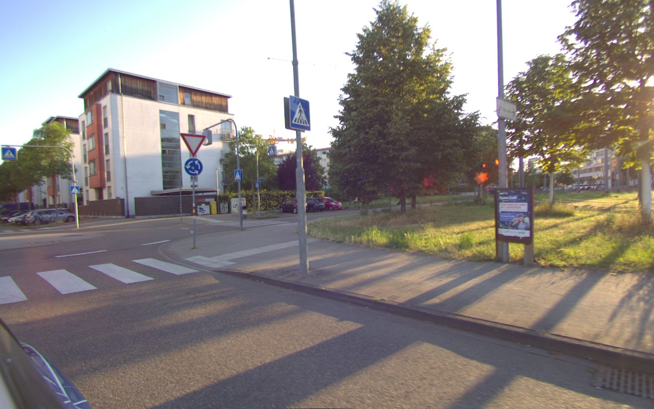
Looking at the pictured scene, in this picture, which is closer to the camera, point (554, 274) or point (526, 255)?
point (554, 274)

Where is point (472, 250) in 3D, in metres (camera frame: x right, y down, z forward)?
(3.54, 1.08, 7.99)

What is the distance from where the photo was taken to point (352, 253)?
8713 mm

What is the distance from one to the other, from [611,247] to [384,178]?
32.0 feet

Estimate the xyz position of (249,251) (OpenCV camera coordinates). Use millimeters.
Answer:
(-2173, 1408, 10160)

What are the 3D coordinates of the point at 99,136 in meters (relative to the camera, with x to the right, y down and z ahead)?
(-23.91, -7.03, 36.62)

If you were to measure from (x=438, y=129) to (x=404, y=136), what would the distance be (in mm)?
1991

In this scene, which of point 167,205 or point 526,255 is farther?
point 167,205

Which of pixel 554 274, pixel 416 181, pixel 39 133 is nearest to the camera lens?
pixel 554 274

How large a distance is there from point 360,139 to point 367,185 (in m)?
3.21

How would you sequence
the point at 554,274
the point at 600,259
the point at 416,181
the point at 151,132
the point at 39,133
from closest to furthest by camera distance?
1. the point at 554,274
2. the point at 600,259
3. the point at 416,181
4. the point at 39,133
5. the point at 151,132

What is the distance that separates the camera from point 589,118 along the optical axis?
11.0 meters

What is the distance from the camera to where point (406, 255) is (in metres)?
8.01

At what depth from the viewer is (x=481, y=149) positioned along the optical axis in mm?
15194

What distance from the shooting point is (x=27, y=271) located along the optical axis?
851cm

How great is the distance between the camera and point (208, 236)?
17.0 metres

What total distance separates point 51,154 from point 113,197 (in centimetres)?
770

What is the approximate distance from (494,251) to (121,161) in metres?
37.8

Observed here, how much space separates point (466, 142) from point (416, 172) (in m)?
2.59

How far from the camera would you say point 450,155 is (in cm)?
1502

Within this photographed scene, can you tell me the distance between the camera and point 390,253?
28.0 feet

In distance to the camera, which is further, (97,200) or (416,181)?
(97,200)

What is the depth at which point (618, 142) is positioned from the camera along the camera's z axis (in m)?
9.86
